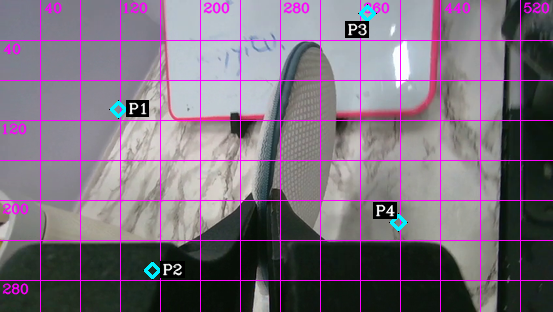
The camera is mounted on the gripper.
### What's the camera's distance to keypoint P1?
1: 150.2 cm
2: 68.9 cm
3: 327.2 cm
2: 68.9 cm

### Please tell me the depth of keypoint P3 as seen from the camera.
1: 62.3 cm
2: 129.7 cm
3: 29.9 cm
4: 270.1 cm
3: 29.9 cm

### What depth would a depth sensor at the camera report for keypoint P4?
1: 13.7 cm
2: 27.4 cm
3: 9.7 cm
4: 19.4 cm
2: 27.4 cm

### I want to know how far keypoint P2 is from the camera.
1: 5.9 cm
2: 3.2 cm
2: 3.2 cm

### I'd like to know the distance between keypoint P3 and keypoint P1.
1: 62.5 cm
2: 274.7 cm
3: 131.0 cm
1: 62.5 cm

